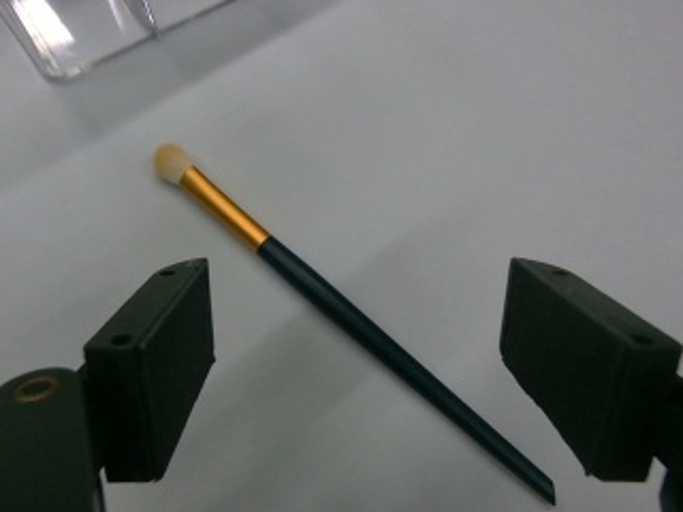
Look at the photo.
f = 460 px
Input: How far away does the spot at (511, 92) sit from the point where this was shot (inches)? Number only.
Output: 7.0
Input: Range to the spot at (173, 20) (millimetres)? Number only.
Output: 171
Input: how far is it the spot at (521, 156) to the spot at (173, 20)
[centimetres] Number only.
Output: 13.8
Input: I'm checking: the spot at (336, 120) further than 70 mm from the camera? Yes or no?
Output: Yes
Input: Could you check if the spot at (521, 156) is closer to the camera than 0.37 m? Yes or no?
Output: Yes
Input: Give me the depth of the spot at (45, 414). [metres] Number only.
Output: 0.058
